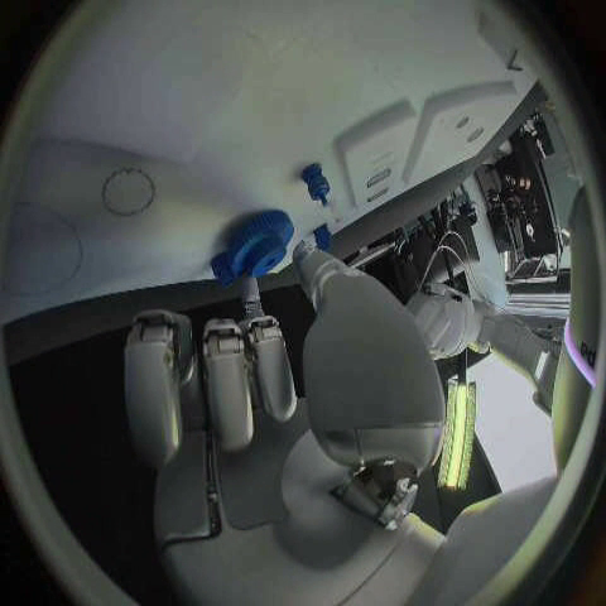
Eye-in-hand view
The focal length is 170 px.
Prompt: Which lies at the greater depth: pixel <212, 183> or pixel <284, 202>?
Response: pixel <284, 202>

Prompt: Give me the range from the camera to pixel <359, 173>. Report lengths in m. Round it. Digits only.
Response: 0.11

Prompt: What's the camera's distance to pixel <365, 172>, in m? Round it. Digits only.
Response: 0.11

